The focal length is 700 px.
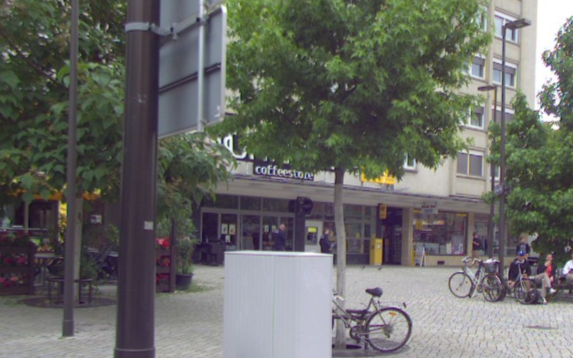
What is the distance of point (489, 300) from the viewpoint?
17339 mm

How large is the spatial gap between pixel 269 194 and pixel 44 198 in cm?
2016

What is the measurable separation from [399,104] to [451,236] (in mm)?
33250

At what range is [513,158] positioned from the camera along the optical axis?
1907 cm

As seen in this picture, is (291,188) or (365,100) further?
(291,188)

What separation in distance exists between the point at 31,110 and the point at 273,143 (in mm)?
6808

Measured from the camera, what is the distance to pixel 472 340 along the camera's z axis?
10.5 m

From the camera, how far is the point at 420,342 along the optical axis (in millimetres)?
10220

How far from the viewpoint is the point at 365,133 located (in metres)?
9.28

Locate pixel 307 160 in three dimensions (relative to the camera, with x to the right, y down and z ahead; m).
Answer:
(0.28, -0.23, 9.01)

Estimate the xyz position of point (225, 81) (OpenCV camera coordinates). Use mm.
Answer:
(-508, -785, 6056)

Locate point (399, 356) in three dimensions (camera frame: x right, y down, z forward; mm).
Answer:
(1489, 2230, 8878)

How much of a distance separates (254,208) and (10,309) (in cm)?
2290

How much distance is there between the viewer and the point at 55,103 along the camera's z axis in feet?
36.2

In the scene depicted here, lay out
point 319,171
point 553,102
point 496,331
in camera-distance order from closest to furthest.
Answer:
point 319,171, point 496,331, point 553,102

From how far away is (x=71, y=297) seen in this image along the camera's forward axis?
1024 centimetres

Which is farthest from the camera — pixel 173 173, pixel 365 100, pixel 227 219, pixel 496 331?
pixel 227 219

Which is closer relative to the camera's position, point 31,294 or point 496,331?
point 496,331

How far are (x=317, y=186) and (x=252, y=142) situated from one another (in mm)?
19431

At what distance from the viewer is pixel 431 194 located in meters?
37.9

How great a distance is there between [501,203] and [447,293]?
2897 millimetres

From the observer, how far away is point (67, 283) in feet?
33.4

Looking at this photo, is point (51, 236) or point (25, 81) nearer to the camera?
point (25, 81)
